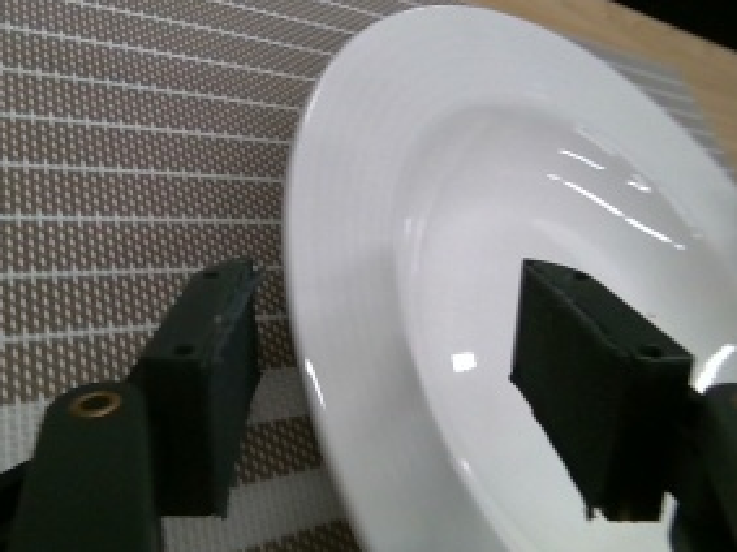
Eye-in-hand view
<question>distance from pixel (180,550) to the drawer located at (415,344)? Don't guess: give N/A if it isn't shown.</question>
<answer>N/A</answer>
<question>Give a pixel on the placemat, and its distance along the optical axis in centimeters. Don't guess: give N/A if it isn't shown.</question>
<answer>(22,154), 11.5 cm</answer>
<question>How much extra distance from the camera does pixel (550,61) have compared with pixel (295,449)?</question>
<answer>Pixel (550,61) sits 6.8 cm further back.</answer>
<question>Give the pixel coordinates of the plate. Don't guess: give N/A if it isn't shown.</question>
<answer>(514,220)</answer>
